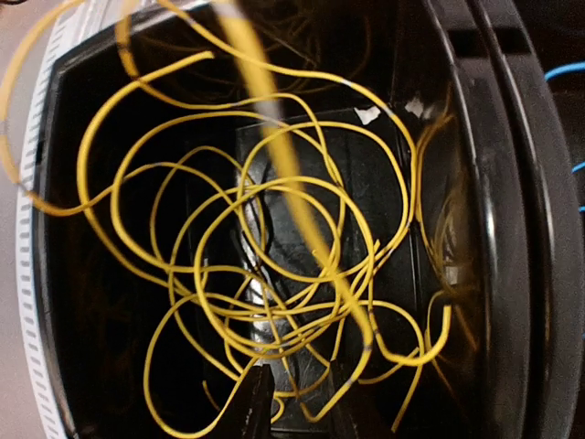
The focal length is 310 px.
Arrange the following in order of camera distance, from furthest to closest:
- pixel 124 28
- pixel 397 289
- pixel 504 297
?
pixel 397 289, pixel 124 28, pixel 504 297

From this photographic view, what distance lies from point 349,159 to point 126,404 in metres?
0.130

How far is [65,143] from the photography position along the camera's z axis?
80mm

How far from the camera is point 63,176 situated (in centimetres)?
8.0

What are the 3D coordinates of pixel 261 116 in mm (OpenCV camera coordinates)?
(-13, -43, 127)

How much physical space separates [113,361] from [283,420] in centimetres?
7.8

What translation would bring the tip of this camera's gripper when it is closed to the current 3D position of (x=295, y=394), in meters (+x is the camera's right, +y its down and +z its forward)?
(-0.001, 0.024, 0.027)

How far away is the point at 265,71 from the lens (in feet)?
0.315

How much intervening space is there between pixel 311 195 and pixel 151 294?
7.6 centimetres

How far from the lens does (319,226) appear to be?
0.123 meters

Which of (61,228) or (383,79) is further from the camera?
(383,79)

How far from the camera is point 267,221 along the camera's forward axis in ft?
0.423

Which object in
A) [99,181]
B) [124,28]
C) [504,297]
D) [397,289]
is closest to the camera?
[504,297]

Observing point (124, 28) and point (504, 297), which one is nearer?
point (504, 297)

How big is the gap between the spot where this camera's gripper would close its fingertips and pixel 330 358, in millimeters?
29

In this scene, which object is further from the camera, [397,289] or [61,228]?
[397,289]

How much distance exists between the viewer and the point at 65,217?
8.0cm

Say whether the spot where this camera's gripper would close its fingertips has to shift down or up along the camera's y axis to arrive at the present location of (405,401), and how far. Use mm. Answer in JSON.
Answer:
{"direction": "down", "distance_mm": 23}

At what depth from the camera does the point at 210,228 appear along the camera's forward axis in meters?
0.129

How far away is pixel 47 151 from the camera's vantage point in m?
0.074

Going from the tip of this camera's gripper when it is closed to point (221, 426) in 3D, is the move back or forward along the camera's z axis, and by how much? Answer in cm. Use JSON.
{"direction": "back", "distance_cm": 3.4}

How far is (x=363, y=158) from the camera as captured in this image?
4.79 inches

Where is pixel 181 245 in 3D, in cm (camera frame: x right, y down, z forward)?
(-5.0, 1.2, 13.3)

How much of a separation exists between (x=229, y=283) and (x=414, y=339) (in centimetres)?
8.0

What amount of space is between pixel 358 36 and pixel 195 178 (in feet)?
0.308

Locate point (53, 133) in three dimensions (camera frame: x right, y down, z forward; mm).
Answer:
(-76, -27, 75)

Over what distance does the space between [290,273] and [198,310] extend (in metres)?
0.046
